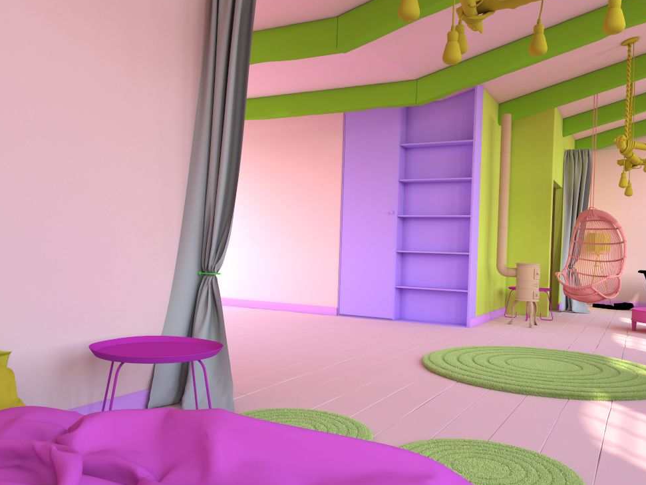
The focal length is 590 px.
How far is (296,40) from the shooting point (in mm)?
5327

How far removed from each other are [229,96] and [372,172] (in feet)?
15.4

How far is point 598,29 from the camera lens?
6.00 meters

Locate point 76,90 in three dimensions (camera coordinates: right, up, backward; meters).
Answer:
(-1.18, 0.73, -2.84)

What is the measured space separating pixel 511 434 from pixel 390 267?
16.0 feet

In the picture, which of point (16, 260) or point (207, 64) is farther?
point (207, 64)

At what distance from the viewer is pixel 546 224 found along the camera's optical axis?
9013 millimetres

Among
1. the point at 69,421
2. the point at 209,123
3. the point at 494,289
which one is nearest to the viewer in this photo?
the point at 69,421

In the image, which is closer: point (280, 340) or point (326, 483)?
point (326, 483)

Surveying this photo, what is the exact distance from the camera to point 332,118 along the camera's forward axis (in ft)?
27.4

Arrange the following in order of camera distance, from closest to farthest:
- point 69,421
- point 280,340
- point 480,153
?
point 69,421 → point 280,340 → point 480,153

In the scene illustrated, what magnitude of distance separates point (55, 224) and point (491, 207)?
6.56m

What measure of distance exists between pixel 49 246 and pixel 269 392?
1.66 m

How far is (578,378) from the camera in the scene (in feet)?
13.9

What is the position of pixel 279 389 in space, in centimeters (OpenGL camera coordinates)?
(-29, -96, -384)

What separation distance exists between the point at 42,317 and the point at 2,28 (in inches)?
49.6

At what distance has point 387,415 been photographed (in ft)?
10.9

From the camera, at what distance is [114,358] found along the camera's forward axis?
2452 mm

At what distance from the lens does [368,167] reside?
803 cm

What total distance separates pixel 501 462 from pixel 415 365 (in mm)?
2267

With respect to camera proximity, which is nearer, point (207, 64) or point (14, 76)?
point (14, 76)

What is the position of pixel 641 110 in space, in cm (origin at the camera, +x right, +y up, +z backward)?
(504, 208, -938)

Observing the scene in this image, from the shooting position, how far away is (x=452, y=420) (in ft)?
10.7
